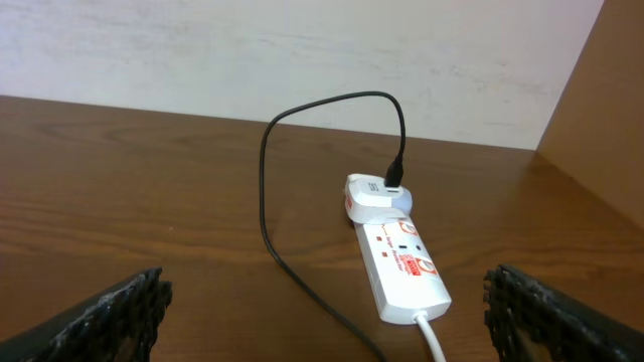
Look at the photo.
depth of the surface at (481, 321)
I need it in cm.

29.2 centimeters

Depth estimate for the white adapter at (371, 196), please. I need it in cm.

35.9 centimeters

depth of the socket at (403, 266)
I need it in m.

0.296 meters

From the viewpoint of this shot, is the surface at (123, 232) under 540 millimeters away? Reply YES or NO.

YES

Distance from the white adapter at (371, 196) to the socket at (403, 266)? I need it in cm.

9.0 centimeters

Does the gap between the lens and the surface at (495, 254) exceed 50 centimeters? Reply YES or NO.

NO

